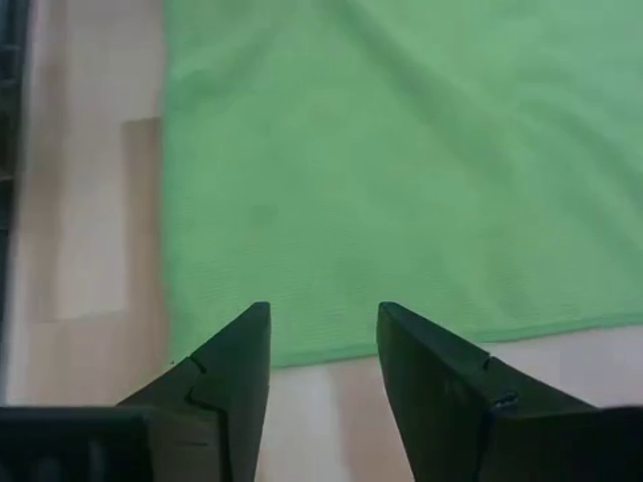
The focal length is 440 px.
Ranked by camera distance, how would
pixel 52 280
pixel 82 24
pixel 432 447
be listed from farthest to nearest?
pixel 82 24 → pixel 52 280 → pixel 432 447

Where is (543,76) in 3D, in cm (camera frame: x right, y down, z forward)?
(14.3, -10.6, 29.4)

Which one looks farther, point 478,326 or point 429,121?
point 429,121

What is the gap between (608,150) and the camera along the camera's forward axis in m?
0.275

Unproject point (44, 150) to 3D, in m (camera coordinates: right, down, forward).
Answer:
(-0.152, -0.050, 0.224)

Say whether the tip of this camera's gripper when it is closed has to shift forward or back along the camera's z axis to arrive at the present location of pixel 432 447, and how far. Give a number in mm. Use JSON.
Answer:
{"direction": "back", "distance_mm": 31}

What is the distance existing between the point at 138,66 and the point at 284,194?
0.411 feet

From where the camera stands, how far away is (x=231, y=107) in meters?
0.255

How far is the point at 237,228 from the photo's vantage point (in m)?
0.227

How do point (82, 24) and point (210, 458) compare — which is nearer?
point (210, 458)

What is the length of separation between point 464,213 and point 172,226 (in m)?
0.158

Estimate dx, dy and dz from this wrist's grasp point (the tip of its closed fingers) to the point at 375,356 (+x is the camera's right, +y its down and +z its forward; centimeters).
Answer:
(2.5, 3.6, 9.9)

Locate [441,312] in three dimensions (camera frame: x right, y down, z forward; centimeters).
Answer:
(5.9, 3.6, 22.2)

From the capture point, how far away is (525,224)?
24.8 cm

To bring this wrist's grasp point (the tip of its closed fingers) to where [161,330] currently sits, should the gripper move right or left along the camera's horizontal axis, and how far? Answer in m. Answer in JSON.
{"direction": "left", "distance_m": 0.076}

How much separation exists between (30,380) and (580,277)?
0.898ft

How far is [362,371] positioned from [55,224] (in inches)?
6.67

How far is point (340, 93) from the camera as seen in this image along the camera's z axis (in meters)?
0.270

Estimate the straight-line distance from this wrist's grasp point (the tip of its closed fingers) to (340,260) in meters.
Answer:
0.118

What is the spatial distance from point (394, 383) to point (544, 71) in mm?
277

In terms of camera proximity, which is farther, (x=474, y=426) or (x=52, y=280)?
(x=52, y=280)

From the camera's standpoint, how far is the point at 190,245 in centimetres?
22.0

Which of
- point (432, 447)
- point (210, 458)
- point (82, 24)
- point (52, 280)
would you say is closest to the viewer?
point (210, 458)

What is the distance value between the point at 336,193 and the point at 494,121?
113mm

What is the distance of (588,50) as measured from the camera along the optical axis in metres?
0.308

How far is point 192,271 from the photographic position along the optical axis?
0.215 metres

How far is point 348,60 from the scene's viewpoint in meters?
0.282
